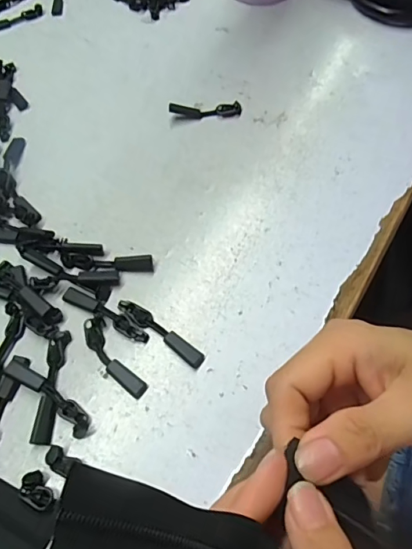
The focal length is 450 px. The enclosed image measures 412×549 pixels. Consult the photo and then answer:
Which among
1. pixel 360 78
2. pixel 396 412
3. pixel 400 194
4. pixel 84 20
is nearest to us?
pixel 396 412

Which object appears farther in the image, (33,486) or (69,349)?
(69,349)

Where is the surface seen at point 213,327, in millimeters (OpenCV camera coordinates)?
(4, 30, 262)

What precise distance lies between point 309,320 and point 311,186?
0.097 meters

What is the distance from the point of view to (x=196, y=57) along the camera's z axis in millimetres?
369

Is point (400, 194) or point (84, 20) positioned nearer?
point (400, 194)

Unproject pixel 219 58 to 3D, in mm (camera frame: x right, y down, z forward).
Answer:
(12, -180, 364)

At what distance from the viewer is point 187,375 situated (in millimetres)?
251

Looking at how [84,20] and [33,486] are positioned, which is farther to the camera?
[84,20]

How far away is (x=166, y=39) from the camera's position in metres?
0.382

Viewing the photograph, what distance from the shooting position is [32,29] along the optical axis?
0.403 metres

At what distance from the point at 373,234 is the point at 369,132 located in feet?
0.291

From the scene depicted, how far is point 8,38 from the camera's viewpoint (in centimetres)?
39.6

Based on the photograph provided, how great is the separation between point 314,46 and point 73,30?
0.217 m

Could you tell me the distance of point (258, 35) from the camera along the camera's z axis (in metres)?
0.376

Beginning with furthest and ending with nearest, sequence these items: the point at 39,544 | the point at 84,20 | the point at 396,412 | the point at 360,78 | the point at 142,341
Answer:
the point at 84,20 > the point at 360,78 > the point at 142,341 > the point at 39,544 > the point at 396,412

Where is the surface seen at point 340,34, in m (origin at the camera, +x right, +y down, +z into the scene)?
(0.115, -0.204, 0.368)

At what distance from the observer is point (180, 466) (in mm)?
230

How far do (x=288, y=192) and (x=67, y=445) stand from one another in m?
0.201

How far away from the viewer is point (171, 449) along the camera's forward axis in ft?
0.770

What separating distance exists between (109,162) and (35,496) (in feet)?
0.702

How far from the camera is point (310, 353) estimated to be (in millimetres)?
191

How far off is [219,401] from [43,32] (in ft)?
1.186
